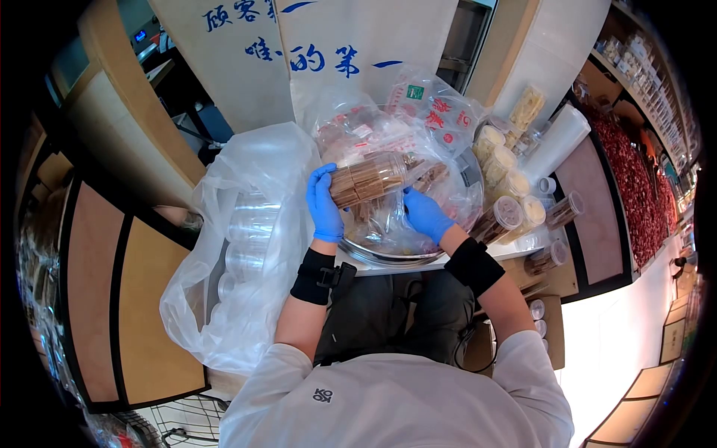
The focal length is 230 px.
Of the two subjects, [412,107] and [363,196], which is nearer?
[363,196]

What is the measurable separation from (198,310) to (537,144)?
998 mm

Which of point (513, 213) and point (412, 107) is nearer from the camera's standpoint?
point (513, 213)

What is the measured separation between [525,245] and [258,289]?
66.2 centimetres

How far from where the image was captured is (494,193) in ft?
1.720

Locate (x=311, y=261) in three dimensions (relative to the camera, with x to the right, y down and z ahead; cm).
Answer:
(-9.2, 7.0, 40.0)

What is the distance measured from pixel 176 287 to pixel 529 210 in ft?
2.178

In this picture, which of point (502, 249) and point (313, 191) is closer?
point (313, 191)

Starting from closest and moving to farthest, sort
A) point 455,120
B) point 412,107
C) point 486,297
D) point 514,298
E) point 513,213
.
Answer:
point 514,298
point 486,297
point 513,213
point 455,120
point 412,107

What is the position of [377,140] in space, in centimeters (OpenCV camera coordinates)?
(4.2, -22.9, 61.3)

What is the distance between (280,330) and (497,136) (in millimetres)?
687

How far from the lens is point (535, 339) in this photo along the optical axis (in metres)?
0.246

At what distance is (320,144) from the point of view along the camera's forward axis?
54.9cm

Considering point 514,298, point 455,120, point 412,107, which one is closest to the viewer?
point 514,298

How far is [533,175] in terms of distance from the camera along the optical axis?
0.620m

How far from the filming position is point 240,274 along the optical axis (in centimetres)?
49.3

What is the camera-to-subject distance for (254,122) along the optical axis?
95.8 centimetres

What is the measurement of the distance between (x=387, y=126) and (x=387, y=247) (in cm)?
34.9

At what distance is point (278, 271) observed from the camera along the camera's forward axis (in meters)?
0.408

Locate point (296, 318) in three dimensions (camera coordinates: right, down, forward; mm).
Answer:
(-118, 169, 369)

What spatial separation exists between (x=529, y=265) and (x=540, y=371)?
1.645ft

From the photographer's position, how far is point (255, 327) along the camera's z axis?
0.322m

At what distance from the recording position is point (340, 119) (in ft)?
1.883
